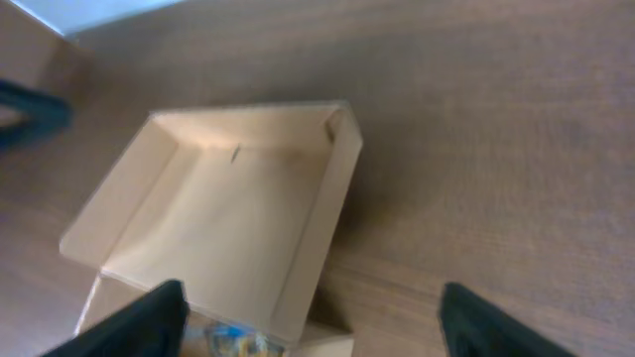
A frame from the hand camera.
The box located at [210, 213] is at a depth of 248 millimetres.
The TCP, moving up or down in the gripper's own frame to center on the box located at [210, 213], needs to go 58 millimetres down.
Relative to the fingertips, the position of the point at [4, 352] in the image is lower.
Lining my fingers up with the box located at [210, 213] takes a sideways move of 81 millimetres to the left.
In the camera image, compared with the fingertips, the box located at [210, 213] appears higher.
